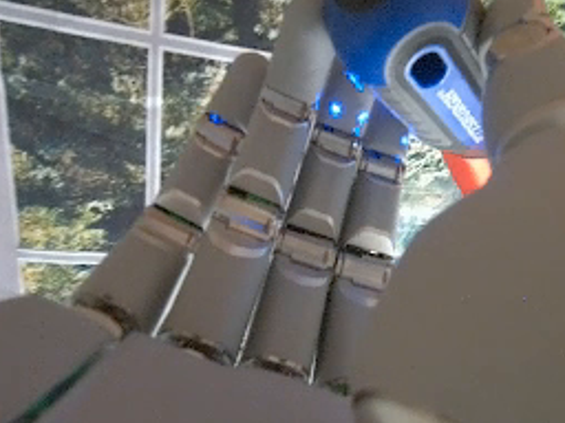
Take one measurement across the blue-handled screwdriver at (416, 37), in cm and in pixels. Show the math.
Actual span ≈ 3.0 cm
Opposite edges: (329, 37), (468, 37)
Span in the image = 468 - 329 = 139 px
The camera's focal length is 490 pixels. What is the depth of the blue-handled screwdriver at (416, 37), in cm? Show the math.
Depth = focal length × actual span / span in the image = 490 × 3.0 / 139 = 10.6 cm
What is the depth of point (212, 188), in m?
0.11
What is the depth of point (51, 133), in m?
0.42
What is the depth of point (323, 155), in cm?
12.6
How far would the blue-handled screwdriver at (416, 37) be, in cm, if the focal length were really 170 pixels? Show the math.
Depth = focal length × actual span / span in the image = 170 × 3.0 / 139 = 3.7 cm
